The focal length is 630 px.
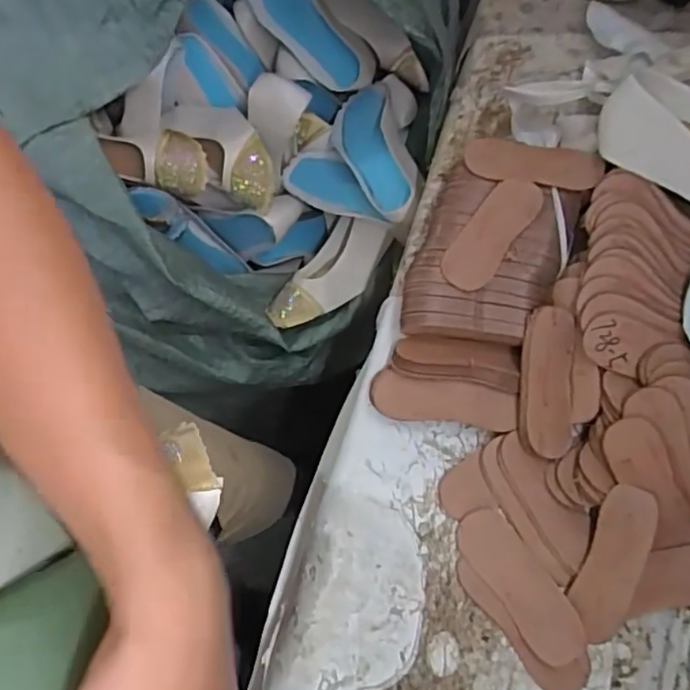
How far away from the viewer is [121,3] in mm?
741

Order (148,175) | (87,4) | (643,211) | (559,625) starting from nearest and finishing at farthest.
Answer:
(559,625)
(643,211)
(87,4)
(148,175)

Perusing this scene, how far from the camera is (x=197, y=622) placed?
0.796 feet

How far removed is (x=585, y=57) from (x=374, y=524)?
623 mm

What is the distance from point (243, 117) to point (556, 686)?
0.761 metres

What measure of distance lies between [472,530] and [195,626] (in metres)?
0.384

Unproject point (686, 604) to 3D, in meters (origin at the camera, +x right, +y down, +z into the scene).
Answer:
(0.299, 0.227, 0.553)

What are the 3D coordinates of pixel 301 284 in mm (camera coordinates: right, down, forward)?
(-61, -86, 898)

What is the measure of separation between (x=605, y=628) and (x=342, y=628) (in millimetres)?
227

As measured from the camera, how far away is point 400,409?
0.610 metres

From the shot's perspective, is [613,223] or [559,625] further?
[613,223]

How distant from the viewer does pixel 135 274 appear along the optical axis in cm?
84.7

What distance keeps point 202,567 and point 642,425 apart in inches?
17.51

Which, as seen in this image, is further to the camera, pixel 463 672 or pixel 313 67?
pixel 313 67

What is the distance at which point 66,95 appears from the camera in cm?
79.9

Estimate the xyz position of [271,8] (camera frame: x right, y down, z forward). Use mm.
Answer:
(-102, -468, 878)

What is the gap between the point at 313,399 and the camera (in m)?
1.073

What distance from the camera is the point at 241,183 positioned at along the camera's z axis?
2.732 ft

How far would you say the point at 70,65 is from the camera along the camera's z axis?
796mm

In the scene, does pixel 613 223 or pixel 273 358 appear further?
pixel 273 358

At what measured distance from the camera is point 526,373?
596 millimetres

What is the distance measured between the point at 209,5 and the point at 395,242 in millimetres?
422

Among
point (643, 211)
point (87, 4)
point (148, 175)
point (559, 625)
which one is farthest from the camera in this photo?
point (148, 175)
